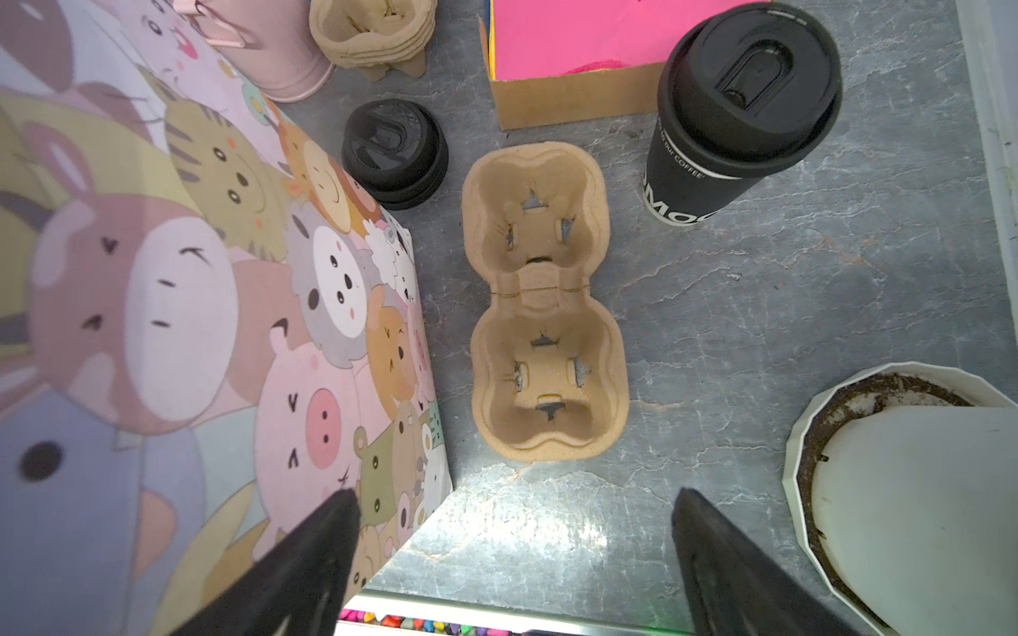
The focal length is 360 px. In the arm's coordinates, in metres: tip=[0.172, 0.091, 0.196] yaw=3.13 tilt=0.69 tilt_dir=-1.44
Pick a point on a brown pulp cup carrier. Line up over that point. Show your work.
Brown pulp cup carrier: pixel (546, 343)
Spot straight below the gripper: (539, 442)
Offset right in the picture ≈ 0.004 m
Offset up in the picture ≈ 0.066 m
Picture right, in the arm's axes = (cos(yaw), sin(yaw)) = (cos(3.13), sin(3.13)) = (-1.000, 0.012)
Picture up, in the arm's axes = (-sin(yaw), cos(yaw)) = (-0.012, -1.000)
Move = offset right × picture right + offset up × picture up = 0.004 × (-1.000, 0.012) + 0.066 × (-0.012, -1.000) = (-0.005, -0.066) m
Target = tip + move = (0.172, 0.091) + (-0.005, -0.066) = (0.167, 0.025) m
Distance to move = √((-0.005)² + (-0.066)²) = 0.066 m
Lined up before moving (within 0.02 m)? 0.066 ≥ 0.02, so no
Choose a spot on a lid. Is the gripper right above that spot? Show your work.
Lid: pixel (758, 73)
Spot straight below the gripper: (539, 442)
Offset right in the picture ≈ 0.115 m
Offset up in the picture ≈ 0.176 m
Picture right, in the arm's axes = (cos(yaw), sin(yaw)) = (cos(3.13), sin(3.13)) = (-1.000, 0.012)
Picture up, in the arm's axes = (-sin(yaw), cos(yaw)) = (-0.012, -1.000)
Move = offset right × picture right + offset up × picture up = 0.115 × (-1.000, 0.012) + 0.176 × (-0.012, -1.000) = (-0.117, -0.175) m
Target = tip + move = (0.172, 0.091) + (-0.117, -0.175) = (0.055, -0.084) m
Distance to move = √((-0.117)² + (-0.175)²) = 0.211 m
Lined up (within 0.02 m)? 0.211 ≥ 0.02, so no
